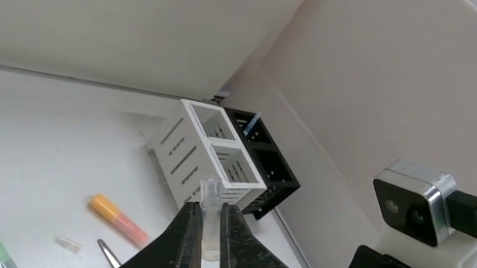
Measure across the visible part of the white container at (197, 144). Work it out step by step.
Actual size ~ 14.8 cm
Edge pixels: (166, 178), (239, 139)
Size in pixels = sqrt((239 - 166)**2 + (178 - 139)**2) = 83 px
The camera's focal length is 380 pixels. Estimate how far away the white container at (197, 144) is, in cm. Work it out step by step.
Depth = focal length * actual size / size in pixels = 380 * 14.8 / 83 = 67.8 cm
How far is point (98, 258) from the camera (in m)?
0.522
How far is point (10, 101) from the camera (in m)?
0.588
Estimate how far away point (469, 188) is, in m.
0.670
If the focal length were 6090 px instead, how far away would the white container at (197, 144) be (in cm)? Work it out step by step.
Depth = focal length * actual size / size in pixels = 6090 * 14.8 / 83 = 1085.9 cm
